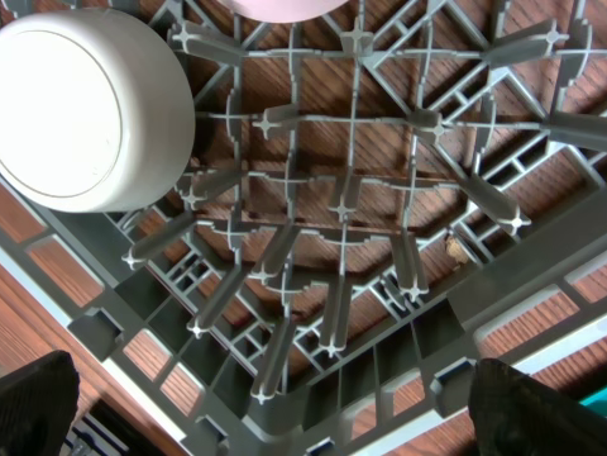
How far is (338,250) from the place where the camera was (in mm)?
283

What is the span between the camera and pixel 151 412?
0.769 ft

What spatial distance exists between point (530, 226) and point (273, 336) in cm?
17.9

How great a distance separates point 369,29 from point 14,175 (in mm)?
213

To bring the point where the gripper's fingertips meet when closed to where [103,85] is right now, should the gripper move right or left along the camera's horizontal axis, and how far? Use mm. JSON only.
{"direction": "left", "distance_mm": 87}

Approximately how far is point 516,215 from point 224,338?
217 millimetres

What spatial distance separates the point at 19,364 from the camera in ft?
1.241

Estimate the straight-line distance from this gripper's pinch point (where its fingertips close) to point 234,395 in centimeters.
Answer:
21.8

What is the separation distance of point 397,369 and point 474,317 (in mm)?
56

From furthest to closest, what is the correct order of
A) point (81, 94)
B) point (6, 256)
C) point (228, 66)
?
1. point (228, 66)
2. point (6, 256)
3. point (81, 94)

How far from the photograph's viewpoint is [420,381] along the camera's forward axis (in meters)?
0.249

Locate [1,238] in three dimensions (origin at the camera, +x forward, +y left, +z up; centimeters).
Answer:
(21.8, 17.0, -0.6)

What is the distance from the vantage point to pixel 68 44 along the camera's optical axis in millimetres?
182

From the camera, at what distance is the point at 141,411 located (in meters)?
0.368

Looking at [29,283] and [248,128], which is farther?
[248,128]

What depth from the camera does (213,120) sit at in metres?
0.268

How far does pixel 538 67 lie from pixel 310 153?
0.448ft

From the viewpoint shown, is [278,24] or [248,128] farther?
[248,128]

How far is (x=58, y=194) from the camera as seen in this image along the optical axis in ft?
0.677

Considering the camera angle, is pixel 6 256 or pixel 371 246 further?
pixel 371 246

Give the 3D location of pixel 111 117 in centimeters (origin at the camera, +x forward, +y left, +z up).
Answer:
(19.0, 9.2, 5.3)

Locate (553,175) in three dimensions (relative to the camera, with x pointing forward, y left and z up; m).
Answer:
(0.251, -0.147, 0.031)

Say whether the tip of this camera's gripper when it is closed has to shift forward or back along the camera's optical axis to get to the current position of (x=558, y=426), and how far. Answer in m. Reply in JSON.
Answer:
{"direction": "back", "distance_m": 0.024}

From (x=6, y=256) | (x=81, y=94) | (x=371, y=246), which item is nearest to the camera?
(x=81, y=94)

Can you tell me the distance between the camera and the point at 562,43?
22.1 cm

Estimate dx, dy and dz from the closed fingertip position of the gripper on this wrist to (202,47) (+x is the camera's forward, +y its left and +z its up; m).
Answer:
(0.098, 0.041, 0.120)

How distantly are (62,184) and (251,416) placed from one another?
196 mm
